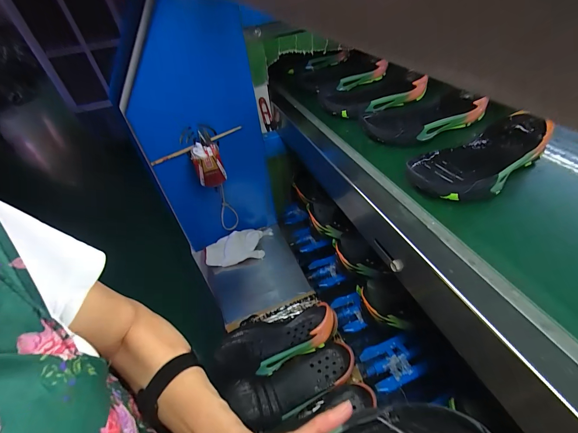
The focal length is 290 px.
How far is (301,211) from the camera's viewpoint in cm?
102.2

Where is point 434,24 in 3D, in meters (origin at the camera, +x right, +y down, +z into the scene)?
(0.351, -0.465, 0.694)

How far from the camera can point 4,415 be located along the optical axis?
14.7 cm

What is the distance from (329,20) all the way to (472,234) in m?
0.505

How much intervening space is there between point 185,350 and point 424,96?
2.156ft

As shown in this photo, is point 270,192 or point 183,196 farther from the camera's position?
point 270,192

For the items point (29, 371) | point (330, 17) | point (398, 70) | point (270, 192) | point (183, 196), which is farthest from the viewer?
point (270, 192)

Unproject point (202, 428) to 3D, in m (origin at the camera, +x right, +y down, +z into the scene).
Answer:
(-0.082, 0.202, 0.271)

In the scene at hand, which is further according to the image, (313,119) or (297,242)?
(297,242)

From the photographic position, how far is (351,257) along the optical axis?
0.746 metres

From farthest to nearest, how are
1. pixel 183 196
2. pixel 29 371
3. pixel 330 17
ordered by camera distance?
pixel 183 196, pixel 330 17, pixel 29 371

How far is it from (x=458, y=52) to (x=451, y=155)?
55.0 centimetres

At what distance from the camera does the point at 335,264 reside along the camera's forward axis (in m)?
0.820

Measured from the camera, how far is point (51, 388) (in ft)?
0.571

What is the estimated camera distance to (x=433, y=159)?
433 mm

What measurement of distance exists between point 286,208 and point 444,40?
2.151 feet

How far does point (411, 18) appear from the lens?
664 mm

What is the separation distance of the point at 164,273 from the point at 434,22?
102.8cm

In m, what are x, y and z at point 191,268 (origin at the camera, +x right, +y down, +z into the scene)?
(-0.316, 0.169, 0.920)

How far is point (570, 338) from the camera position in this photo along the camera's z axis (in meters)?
0.256

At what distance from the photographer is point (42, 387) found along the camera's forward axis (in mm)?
170

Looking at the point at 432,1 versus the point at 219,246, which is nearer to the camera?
the point at 432,1

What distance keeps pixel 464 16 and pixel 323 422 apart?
89.6 cm
